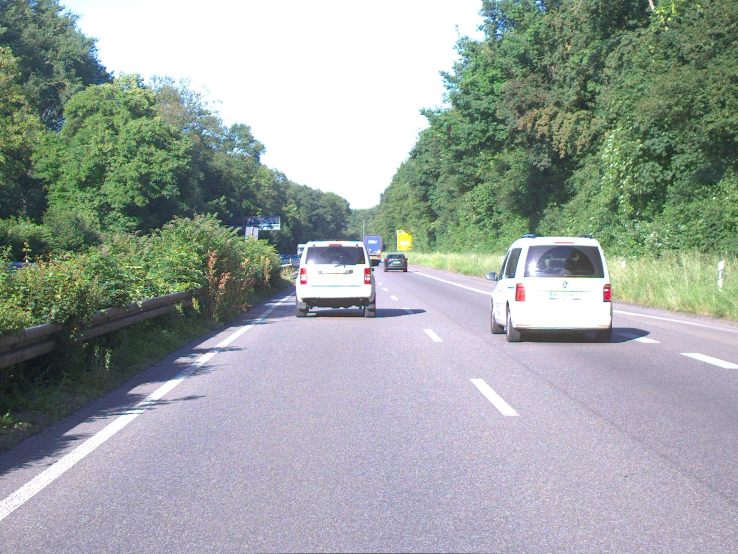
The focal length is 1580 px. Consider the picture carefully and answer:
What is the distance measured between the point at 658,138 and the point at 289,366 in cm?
3513

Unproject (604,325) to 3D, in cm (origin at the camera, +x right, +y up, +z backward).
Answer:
(375, -76, -2511)

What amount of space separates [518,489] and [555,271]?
15226mm

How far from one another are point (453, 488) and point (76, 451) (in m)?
3.24

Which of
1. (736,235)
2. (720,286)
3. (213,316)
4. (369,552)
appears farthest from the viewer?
(736,235)

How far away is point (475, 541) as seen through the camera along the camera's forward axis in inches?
331

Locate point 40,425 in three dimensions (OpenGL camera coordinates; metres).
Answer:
(-2.78, -1.25, -13.37)

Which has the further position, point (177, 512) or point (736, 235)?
point (736, 235)

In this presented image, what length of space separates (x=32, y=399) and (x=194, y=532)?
21.1ft

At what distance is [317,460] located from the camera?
38.0 feet

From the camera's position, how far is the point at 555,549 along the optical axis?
828cm

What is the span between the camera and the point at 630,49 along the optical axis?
65.2 metres

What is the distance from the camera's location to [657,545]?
8376 millimetres

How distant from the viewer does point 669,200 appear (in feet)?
186

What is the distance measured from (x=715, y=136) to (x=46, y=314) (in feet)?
109

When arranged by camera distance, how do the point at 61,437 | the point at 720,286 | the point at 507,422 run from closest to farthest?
the point at 61,437 < the point at 507,422 < the point at 720,286

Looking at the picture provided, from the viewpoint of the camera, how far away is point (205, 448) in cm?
1218

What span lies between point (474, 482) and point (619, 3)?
193 ft

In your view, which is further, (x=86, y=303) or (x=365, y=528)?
(x=86, y=303)

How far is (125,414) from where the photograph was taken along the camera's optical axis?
14629mm

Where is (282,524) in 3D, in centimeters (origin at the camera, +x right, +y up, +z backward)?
(-49, -139, -897)

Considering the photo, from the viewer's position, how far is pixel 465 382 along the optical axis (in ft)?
59.6
